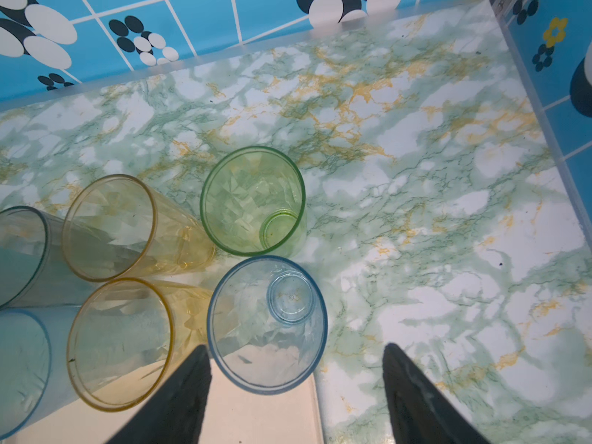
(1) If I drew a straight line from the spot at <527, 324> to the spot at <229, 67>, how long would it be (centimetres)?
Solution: Approx. 50.3 cm
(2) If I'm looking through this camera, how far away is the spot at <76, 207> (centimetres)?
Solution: Approx. 20.9 cm
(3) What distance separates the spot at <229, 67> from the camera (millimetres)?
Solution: Approx. 391 mm
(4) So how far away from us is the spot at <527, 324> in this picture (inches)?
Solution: Approx. 10.6 in
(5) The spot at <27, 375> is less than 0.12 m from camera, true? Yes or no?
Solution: No
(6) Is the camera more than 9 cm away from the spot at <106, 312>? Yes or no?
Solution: Yes
